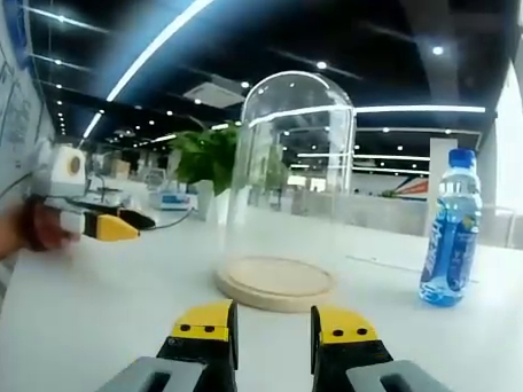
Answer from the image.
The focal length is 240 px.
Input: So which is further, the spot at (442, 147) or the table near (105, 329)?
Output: Seen from the camera, of the spot at (442, 147) and the table near (105, 329) the further one is the spot at (442, 147).
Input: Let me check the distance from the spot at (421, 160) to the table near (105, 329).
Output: As the crow flies, the spot at (421, 160) to the table near (105, 329) is 5.38 meters.
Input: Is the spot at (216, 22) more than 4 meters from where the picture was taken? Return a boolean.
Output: false
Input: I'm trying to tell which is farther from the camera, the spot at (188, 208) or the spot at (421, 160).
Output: When the spot at (188, 208) and the spot at (421, 160) are compared by camera distance, the farther is the spot at (421, 160).
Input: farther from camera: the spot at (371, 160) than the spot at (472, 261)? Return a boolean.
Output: true
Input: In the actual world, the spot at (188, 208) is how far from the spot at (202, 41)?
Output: Measured point to point, the spot at (188, 208) and the spot at (202, 41) are 2.86 meters apart.
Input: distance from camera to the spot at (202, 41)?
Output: The distance from the camera to the spot at (202, 41) is 2.75 meters.
